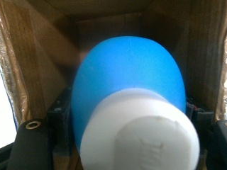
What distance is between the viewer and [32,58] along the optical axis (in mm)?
83

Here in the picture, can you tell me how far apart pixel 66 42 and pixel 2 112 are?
0.675ft

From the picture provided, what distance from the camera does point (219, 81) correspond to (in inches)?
2.84

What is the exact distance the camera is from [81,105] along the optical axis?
0.073m

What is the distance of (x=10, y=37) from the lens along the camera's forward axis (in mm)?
65

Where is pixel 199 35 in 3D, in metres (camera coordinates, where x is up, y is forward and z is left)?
(0.027, 0.084, -0.046)

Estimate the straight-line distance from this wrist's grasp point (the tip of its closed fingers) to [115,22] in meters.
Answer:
0.143

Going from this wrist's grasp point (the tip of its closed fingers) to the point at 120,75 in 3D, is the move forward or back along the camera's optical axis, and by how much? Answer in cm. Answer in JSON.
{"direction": "back", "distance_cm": 4.5}

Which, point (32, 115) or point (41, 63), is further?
point (41, 63)

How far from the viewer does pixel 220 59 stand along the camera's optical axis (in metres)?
0.069

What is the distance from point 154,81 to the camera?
70 mm

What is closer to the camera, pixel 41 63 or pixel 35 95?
pixel 35 95

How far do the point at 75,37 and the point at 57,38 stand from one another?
7.9 cm

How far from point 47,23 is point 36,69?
4.1cm

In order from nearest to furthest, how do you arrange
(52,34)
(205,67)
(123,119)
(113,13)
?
(123,119) → (205,67) → (52,34) → (113,13)

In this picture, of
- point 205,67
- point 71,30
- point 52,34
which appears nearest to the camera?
point 205,67

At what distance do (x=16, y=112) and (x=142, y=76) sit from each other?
0.060 m

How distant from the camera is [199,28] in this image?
0.083 m

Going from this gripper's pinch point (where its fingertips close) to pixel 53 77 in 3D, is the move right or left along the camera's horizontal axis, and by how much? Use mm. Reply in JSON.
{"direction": "left", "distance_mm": 42}

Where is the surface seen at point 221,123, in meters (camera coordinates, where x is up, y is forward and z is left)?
(-0.017, 0.068, -0.047)

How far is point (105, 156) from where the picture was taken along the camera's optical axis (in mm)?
54

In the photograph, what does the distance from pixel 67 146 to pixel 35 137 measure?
1.9 centimetres

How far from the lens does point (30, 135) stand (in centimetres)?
5.9

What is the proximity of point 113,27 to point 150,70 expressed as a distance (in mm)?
168

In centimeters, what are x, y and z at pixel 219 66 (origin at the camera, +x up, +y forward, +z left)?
(0.8, 7.0, -4.7)

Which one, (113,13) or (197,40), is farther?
(113,13)

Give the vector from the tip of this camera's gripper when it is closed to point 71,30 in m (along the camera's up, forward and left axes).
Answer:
(0.072, 0.068, 0.055)
